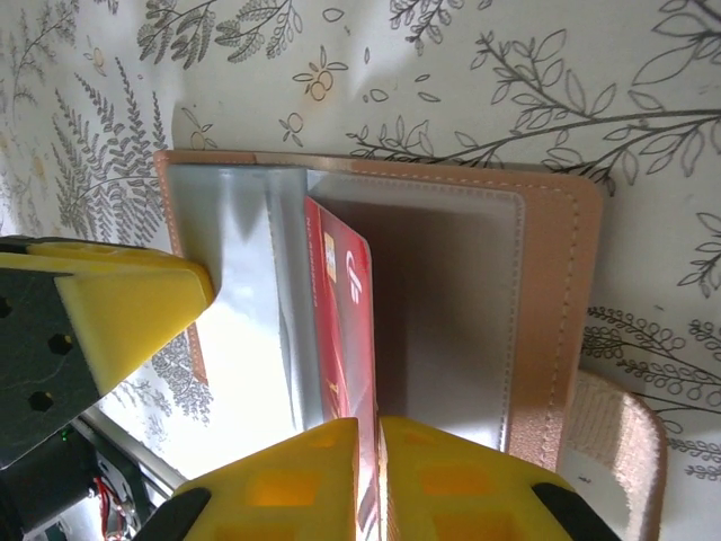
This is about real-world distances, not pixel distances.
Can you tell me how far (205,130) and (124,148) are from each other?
2.58 inches

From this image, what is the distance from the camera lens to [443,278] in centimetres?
10.6

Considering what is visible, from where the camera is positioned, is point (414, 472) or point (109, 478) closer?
point (414, 472)

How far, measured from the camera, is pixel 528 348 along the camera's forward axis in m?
0.098

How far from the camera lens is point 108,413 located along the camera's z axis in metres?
0.347

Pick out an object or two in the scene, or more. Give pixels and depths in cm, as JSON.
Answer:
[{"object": "red card", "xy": [344, 304], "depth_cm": 11.3}, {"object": "open card holder", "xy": [558, 316], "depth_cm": 9.2}]

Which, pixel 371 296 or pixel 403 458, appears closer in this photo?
pixel 403 458

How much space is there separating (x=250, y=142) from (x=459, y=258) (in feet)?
0.268

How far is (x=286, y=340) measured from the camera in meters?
0.151

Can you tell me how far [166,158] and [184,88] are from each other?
0.098 feet

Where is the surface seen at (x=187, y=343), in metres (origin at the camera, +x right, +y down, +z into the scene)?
(-0.087, 0.036, 0.216)

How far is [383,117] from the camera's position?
0.109 m

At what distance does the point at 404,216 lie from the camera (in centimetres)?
10.8

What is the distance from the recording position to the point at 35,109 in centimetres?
24.7

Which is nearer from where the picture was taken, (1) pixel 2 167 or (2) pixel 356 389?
(2) pixel 356 389

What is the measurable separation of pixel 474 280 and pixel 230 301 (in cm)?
9.8

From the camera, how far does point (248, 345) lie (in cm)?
16.9

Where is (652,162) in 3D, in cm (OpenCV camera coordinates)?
(5.2, -1.9, 7.8)
